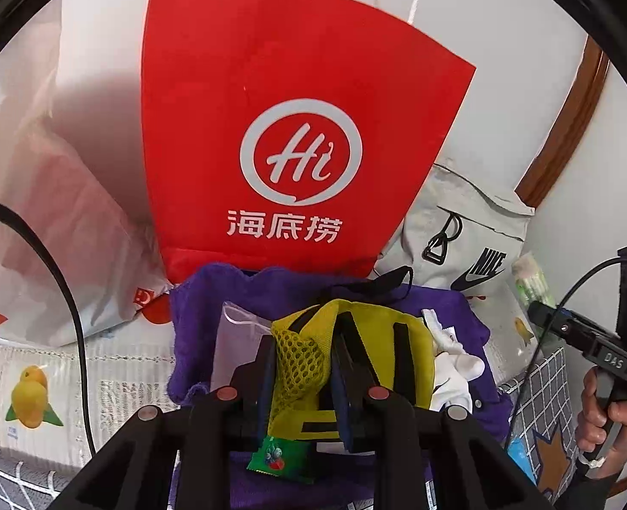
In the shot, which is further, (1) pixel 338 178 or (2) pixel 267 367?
(1) pixel 338 178

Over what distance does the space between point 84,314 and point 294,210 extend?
0.196 metres

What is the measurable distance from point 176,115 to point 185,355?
6.55 inches

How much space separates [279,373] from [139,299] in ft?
0.618

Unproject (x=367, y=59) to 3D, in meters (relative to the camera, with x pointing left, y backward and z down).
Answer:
(-0.035, -0.128, -0.123)

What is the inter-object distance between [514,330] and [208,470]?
20.56 inches

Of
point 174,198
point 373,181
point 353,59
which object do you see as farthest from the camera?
point 373,181

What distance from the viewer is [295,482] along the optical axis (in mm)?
138

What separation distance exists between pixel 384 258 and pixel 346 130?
7.77 inches

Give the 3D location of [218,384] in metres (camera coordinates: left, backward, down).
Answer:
(0.061, -0.147, 0.084)

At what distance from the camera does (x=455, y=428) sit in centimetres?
5.6

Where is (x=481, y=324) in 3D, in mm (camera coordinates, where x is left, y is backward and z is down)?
(-229, -294, 88)

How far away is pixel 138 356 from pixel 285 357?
170 mm

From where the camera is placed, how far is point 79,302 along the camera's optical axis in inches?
5.42

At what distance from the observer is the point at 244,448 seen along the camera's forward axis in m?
0.060

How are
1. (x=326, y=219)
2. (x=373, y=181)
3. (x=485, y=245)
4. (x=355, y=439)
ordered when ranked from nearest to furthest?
(x=355, y=439), (x=373, y=181), (x=326, y=219), (x=485, y=245)

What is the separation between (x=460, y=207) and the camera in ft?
0.899

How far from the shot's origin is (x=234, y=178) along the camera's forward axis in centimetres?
17.5

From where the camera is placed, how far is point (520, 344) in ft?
1.126

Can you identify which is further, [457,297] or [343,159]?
[457,297]

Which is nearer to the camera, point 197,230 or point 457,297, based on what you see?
point 197,230

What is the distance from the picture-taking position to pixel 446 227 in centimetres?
28.2

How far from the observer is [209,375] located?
0.164 m
